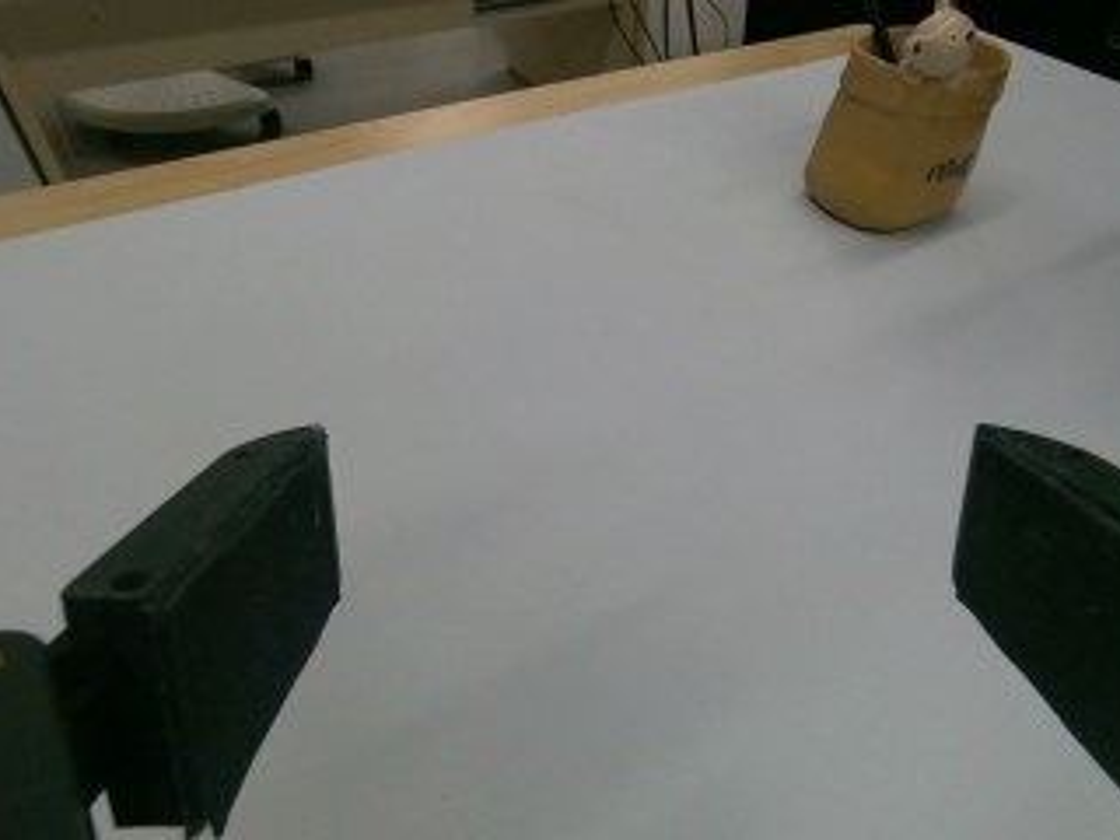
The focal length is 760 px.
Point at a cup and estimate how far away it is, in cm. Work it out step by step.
Pixel: (894, 152)
Endpoints: (835, 98), (979, 155)
Size in the image = √((979 - 835)² + (155 - 98)²) = 155 px
Real size ≈ 7.5 cm
Depth = focal length · real size / size in the image = 760 · 7.5 / 155 = 36.8 cm
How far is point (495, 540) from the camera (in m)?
0.240
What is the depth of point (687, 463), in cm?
26.7
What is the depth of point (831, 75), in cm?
54.5
